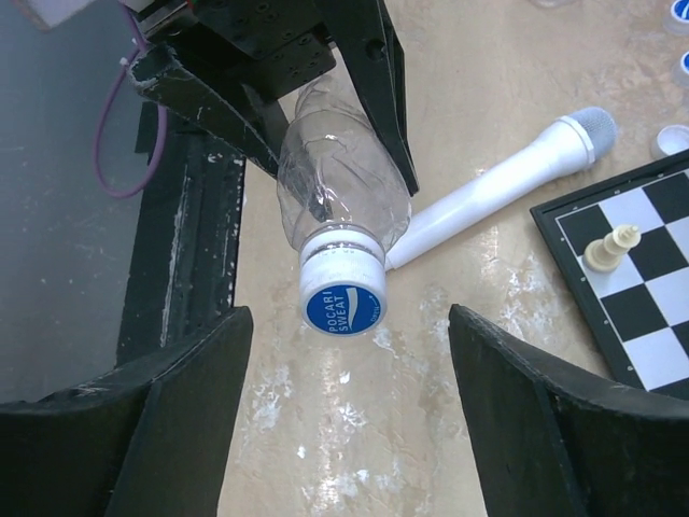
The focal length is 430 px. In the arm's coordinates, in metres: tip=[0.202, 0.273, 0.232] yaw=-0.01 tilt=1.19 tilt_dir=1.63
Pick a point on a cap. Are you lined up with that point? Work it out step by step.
Cap: pixel (342, 296)
Spot straight below the gripper: (348, 315)
Offset right in the picture: about 0.001 m
Offset up in the picture: about 0.003 m
Picture right, in the arm's axes = (cos(yaw), sin(yaw)) = (cos(-0.01), sin(-0.01)) = (1.000, -0.010)
Picture up, in the arm's axes = (-sin(yaw), cos(yaw)) = (0.010, 1.000)
Move = offset right * picture right + offset up * picture up = 0.001 * (1.000, -0.010) + 0.003 * (0.010, 1.000) = (0.001, 0.003) m
Target = tip + move = (0.202, 0.273) + (0.001, 0.003) = (0.203, 0.276) m
Length of the move = sqrt(0.001^2 + 0.003^2) = 0.003 m
Lined up (within 0.02 m)? 0.003 < 0.02, so yes
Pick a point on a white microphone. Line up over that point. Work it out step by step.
White microphone: pixel (579, 137)
Spot straight below the gripper: (348, 315)
Offset right in the picture: about 0.151 m
Offset up in the picture: about 0.168 m
Picture right, in the arm's axes = (cos(yaw), sin(yaw)) = (cos(-0.01), sin(-0.01)) = (1.000, -0.010)
Picture up, in the arm's axes = (-sin(yaw), cos(yaw)) = (0.010, 1.000)
Move = offset right * picture right + offset up * picture up = 0.151 * (1.000, -0.010) + 0.168 * (0.010, 1.000) = (0.153, 0.166) m
Target = tip + move = (0.202, 0.273) + (0.153, 0.166) = (0.355, 0.439) m
Length of the move = sqrt(0.153^2 + 0.166^2) = 0.226 m
Lined up before the move (within 0.02 m)? 0.226 >= 0.02, so no
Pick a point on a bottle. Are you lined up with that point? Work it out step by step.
Bottle: pixel (342, 194)
Spot straight below the gripper: (348, 315)
Offset right in the picture: about -0.002 m
Offset up in the picture: about 0.046 m
Picture right, in the arm's axes = (cos(yaw), sin(yaw)) = (cos(-0.01), sin(-0.01)) = (1.000, -0.010)
Picture up, in the arm's axes = (-sin(yaw), cos(yaw)) = (0.010, 1.000)
Move = offset right * picture right + offset up * picture up = -0.002 * (1.000, -0.010) + 0.046 * (0.010, 1.000) = (-0.002, 0.046) m
Target = tip + move = (0.202, 0.273) + (-0.002, 0.046) = (0.200, 0.319) m
Length of the move = sqrt((-0.002)^2 + 0.046^2) = 0.046 m
Lined up (within 0.02 m)? 0.046 >= 0.02, so no
